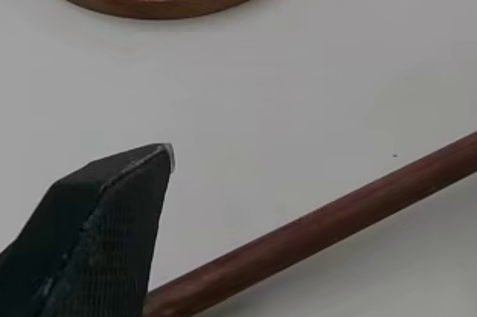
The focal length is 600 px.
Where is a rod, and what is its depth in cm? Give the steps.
Pixel: (317, 230)
Edge pixels: (403, 166), (420, 199)
Size in the image = √((420 − 403)² + (199 − 166)²) = 37 px
True size ≈ 1.1 cm
Depth = focal length × true size ÷ size in the image = 600 × 1.1 ÷ 37 = 17.8 cm
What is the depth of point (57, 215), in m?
0.070
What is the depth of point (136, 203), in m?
0.085
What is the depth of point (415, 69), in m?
0.253
